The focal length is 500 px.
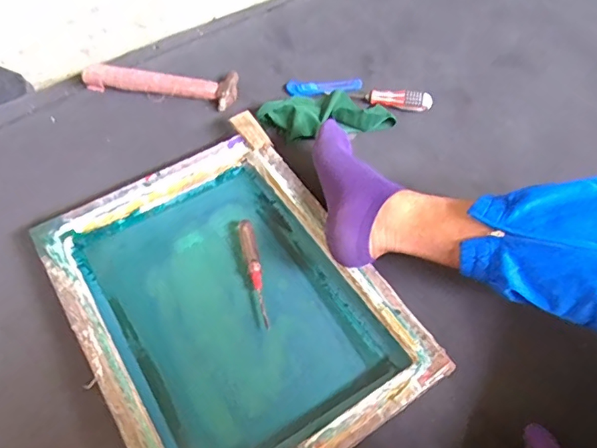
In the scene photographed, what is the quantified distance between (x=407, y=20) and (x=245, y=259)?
2.076ft

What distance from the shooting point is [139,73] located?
827mm

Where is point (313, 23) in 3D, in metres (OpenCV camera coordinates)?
(0.029, -0.387, 0.958)

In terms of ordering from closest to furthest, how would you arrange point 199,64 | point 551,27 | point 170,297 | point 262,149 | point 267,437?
point 267,437, point 170,297, point 262,149, point 199,64, point 551,27

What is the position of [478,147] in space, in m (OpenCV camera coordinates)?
(0.289, -0.123, 0.797)

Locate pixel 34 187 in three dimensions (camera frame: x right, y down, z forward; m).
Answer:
(-0.407, -0.057, 0.765)

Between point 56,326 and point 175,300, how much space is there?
15.1cm

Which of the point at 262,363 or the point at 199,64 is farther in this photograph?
the point at 199,64

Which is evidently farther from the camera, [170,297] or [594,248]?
[170,297]

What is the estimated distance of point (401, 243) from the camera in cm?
61.2

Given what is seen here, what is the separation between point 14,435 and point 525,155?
80.6 cm

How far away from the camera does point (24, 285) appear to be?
2.173 feet

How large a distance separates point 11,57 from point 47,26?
0.357 ft

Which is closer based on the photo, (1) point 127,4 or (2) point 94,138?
(2) point 94,138

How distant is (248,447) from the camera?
564 mm

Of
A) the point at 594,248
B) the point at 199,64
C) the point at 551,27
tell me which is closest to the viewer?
the point at 594,248

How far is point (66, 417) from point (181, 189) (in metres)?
0.336

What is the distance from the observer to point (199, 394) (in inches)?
23.28

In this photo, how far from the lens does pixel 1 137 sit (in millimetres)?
793

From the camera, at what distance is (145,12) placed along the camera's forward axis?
1071 millimetres

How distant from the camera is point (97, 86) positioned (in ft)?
2.747

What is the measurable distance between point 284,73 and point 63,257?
487 mm

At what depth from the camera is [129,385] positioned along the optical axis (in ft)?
1.896
